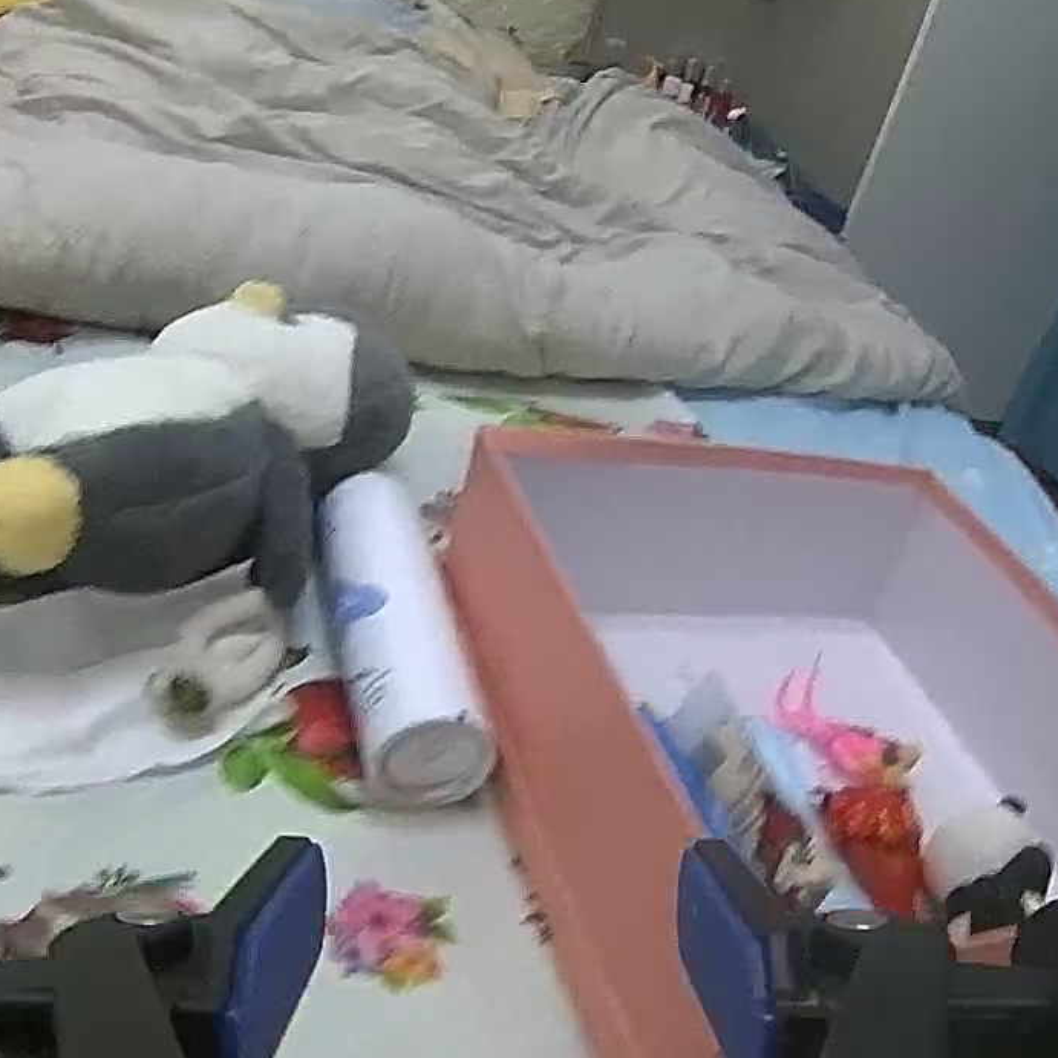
<question>From the camera's view, which side of the grey-and-white plush penguin @ (172, 466) faces away from the rolled white tube @ (401, 649), left or right, so a sideways reach there won't hit the rolled white tube @ (401, 649)?</question>
<answer>Left.</answer>
<question>Someone told to hand over the right one of the little panda plush @ (999, 856) and the grey-and-white plush penguin @ (172, 466), as seen in this photo, gives the little panda plush @ (999, 856). Was that wrong?</question>
<answer>No.</answer>
<question>If the robot grabbed at the view's centre and missed the white cloth @ (34, 711), which way should the next attempt move, left or right?</question>
<answer>Left.</answer>
<question>If the photo were a map with north at the top, would the little panda plush @ (999, 856) be north of the rolled white tube @ (401, 649)?</question>
<answer>No.</answer>
